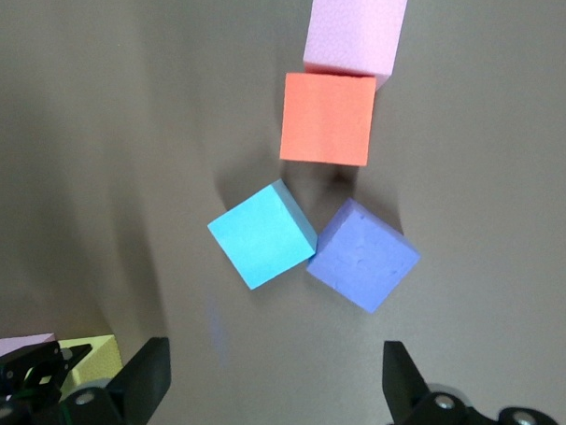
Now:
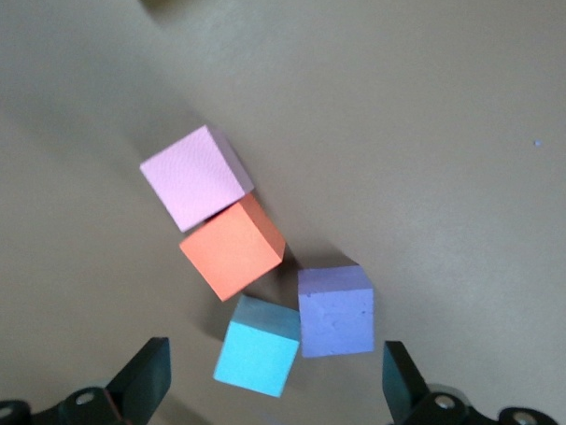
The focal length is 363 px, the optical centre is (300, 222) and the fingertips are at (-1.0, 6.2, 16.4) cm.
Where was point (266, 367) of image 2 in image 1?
[265, 252]
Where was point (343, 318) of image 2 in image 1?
[372, 262]
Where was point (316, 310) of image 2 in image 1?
[356, 236]
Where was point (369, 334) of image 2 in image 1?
[383, 295]
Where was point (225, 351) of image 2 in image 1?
[240, 208]
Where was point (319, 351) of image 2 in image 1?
[325, 276]
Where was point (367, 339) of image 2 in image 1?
[377, 298]
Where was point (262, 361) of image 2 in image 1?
[266, 244]
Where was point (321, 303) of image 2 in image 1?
[366, 232]
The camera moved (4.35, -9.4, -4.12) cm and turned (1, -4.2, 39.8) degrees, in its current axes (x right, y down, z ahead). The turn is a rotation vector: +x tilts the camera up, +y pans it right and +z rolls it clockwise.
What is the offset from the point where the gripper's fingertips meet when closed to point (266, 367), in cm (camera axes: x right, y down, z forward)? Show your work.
Same point in image 1: (265, 252)
Lens distortion: small
Corrected for the turn = (265, 252) rotated by (-1, 4.2, -39.8) degrees = (319, 264)
Parallax in y = 264 - 367 = -103 px
Pixels from centre = 264 - 222 = 42 px
Depth = (focal length × move down - pixels from centre × move ahead) / parallax = (363 × (-9.4) - 42 × (-4.12)) / (-103) = (-3412.2 - (-173.04)) / (-103) = -3239.16 / (-103) = 31.4 cm
Right of the camera = (x - centre x) × depth / focal length = (266 - 300) × 31.4 / 363 = -2.9 cm
Down from the camera = (y - centre y) × depth / focal length = (367 - 222) × 31.4 / 363 = 12.5 cm
Offset = (right, down, depth) - fingertips = (-2.9, 12.5, 31.4) - (-1.0, 6.2, 16.4) = (-1.9, 6.3, 15.0) cm
If I closed now, would that point be between the fingertips? no
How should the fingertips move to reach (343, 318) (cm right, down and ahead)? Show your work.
Same point in image 1: (372, 262)
Lens distortion: small
Corrected for the turn = (372, 262) rotated by (-1, 4.2, -39.8) degrees = (409, 203)
Parallax in y = 203 - 318 = -115 px
Pixels from centre = 203 - 222 = -19 px
Depth = (focal length × move down - pixels from centre × move ahead) / parallax = (363 × (-9.4) - (-19) × (-4.12)) / (-115) = (-3412.2 - 78.28) / (-115) = -3490.48 / (-115) = 30.4 cm
Right of the camera = (x - centre x) × depth / focal length = (343 - 300) × 30.4 / 363 = 3.6 cm
Down from the camera = (y - centre y) × depth / focal length = (318 - 222) × 30.4 / 363 = 8.0 cm
Offset = (right, down, depth) - fingertips = (3.6, 8.0, 30.4) - (-1.0, 6.2, 16.4) = (4.6, 1.8, 14.0) cm
If I closed now, would that point be between the fingertips? no
